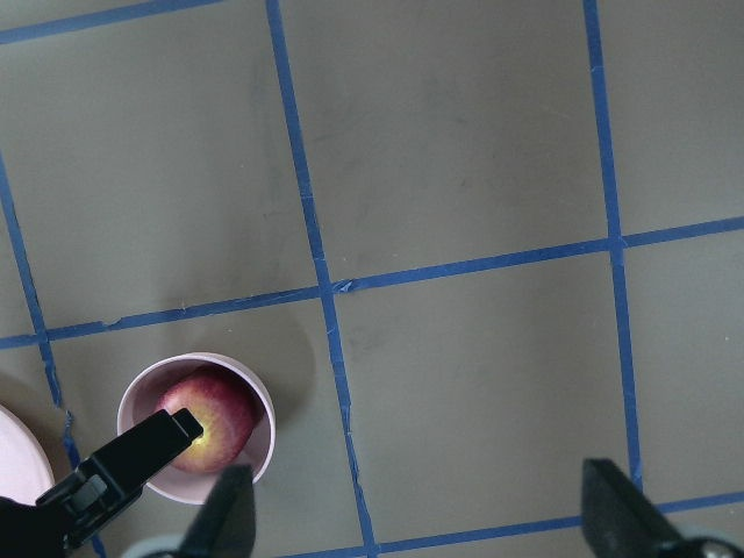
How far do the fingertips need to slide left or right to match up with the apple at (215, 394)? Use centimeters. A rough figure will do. Left by 13 centimetres.
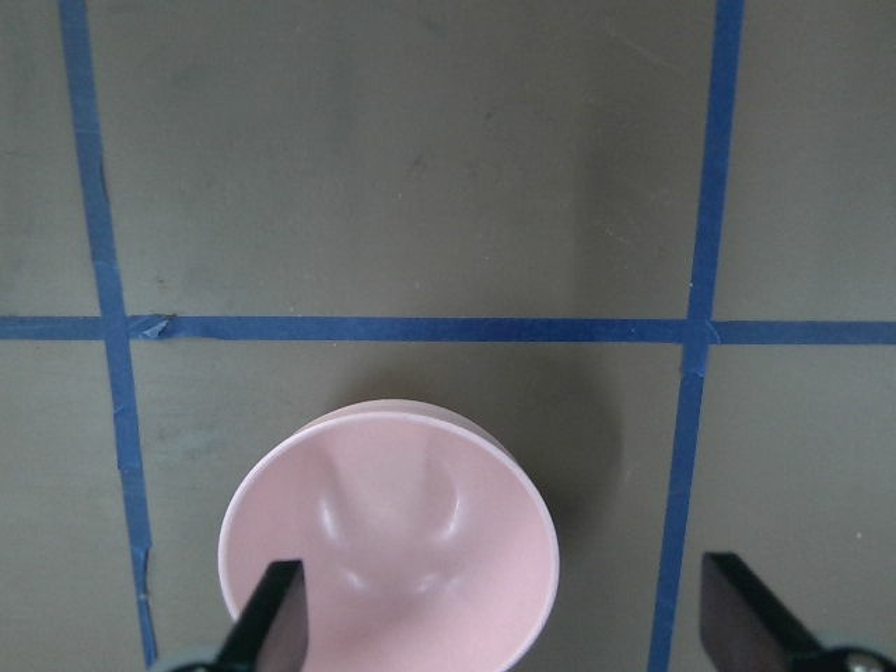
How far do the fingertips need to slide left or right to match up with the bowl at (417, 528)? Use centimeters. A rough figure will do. Left by 3 centimetres.
